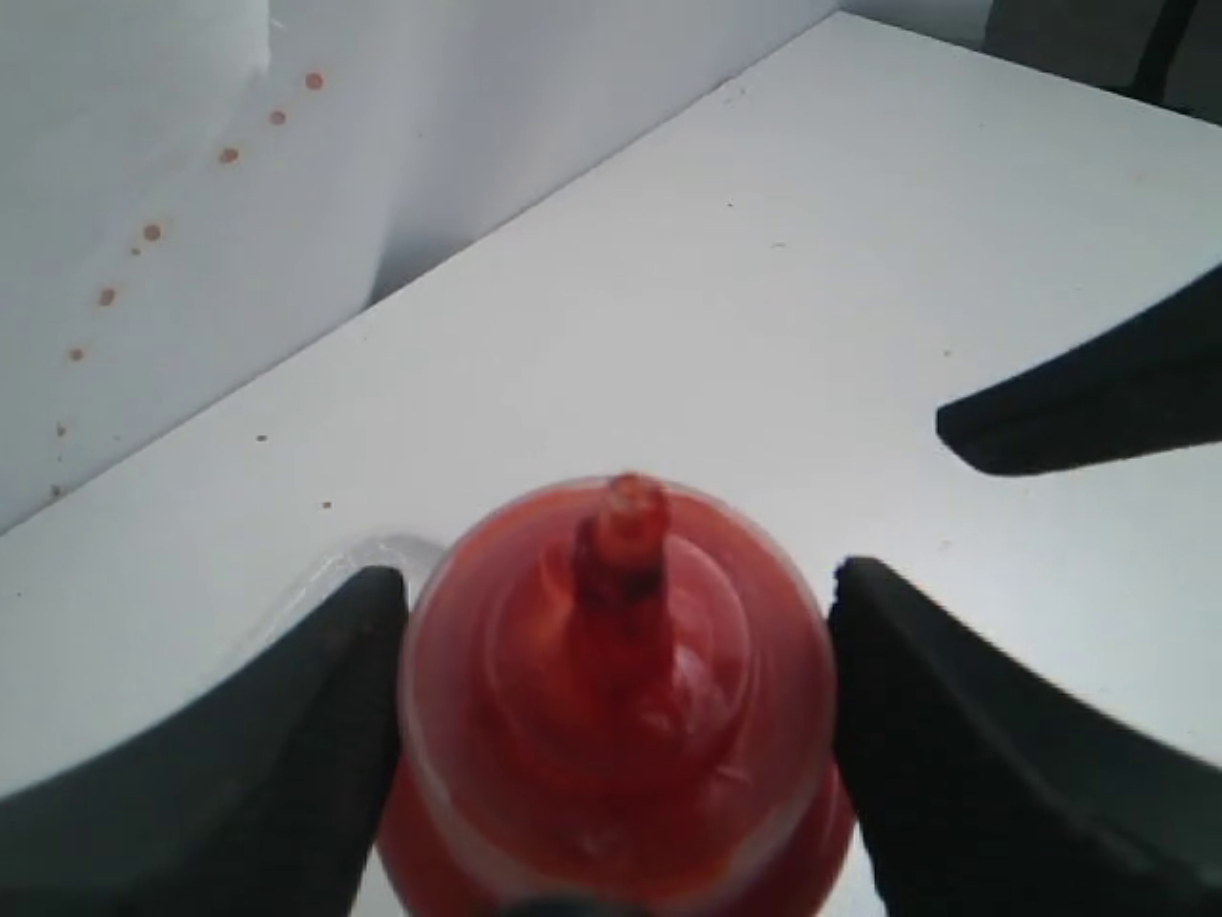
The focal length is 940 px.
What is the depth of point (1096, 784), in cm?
6.7
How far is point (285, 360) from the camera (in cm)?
45.3
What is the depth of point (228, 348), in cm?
42.0
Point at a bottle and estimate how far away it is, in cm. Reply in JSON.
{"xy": [611, 709], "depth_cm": 9.3}
